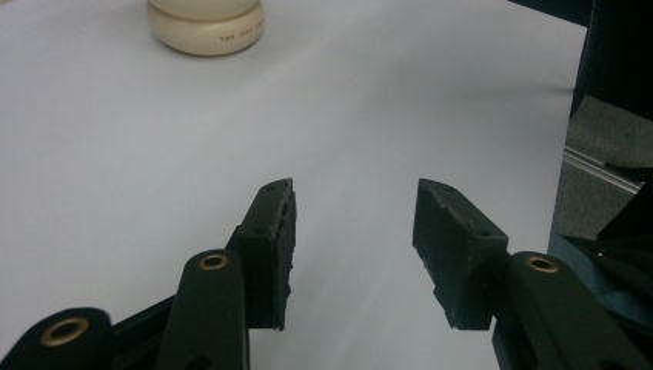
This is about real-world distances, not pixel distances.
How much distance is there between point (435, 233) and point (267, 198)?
4.7 cm

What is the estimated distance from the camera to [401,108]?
0.289 m

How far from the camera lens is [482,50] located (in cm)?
36.2

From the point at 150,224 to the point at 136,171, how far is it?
43 millimetres

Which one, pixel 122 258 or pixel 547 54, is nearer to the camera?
pixel 122 258

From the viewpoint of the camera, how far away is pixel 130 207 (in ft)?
0.672

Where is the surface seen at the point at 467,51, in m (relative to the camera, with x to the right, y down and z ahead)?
(0.150, -0.143, 0.355)

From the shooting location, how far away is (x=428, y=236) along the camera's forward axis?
94 millimetres

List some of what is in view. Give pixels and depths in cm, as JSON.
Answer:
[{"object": "pale wooden ringed holder", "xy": [207, 30], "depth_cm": 27.4}]

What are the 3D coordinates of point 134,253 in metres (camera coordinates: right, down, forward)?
(-0.109, 0.039, 0.188)

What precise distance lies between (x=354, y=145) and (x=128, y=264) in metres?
0.168

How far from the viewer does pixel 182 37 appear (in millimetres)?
279

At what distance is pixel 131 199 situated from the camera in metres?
0.208

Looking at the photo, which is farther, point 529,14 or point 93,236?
point 529,14

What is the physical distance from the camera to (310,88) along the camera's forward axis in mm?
290

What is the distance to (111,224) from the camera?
197mm

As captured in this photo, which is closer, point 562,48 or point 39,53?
point 39,53

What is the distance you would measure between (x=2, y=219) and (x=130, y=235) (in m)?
0.072
